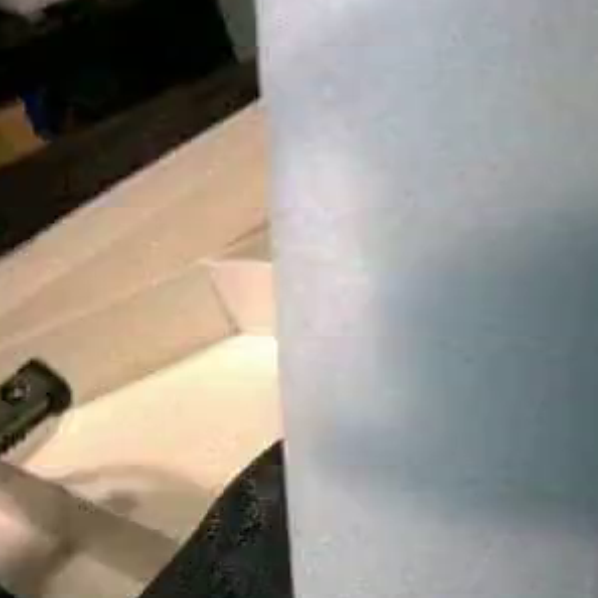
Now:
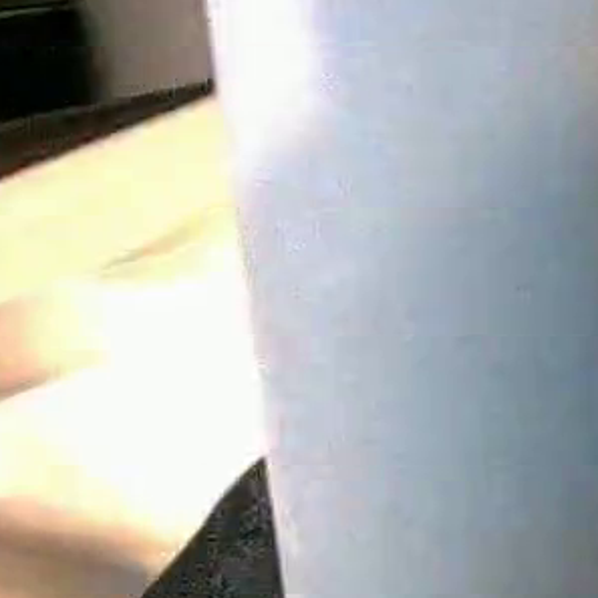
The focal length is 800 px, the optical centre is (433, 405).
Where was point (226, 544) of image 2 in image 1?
on the gripper
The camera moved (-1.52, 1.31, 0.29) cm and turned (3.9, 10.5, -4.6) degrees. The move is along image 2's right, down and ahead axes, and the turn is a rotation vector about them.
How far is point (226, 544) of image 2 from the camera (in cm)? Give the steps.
Match in image 1: it moves with the camera, so can't triangulate
Estimated depth ≈ 7.8 cm
